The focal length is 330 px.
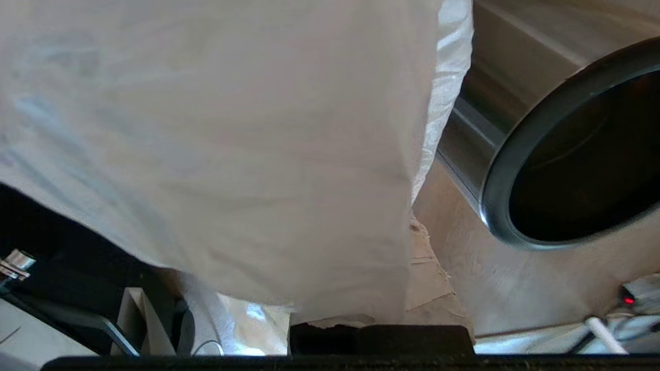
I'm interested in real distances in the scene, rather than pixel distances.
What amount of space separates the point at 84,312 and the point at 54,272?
6.8 centimetres

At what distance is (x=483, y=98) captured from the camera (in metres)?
0.28

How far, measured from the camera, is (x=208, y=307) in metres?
0.80

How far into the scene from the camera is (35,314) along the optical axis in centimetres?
40.8

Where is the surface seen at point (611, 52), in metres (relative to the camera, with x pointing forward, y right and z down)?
(0.217, 0.184, -0.087)

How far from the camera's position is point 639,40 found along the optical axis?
8.43 inches

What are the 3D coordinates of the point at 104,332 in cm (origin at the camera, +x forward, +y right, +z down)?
(47.7, -32.6, 21.3)

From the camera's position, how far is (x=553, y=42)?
24.4 cm

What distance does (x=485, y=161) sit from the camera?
27.5cm

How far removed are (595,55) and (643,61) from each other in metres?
0.03

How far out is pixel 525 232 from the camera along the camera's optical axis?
31.4cm

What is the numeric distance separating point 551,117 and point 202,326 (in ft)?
2.87

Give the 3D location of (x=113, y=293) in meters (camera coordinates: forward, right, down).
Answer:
(0.541, -0.355, 0.178)

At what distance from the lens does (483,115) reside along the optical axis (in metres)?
0.28

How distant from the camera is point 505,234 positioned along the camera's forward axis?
308mm

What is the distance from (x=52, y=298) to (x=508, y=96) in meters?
0.56
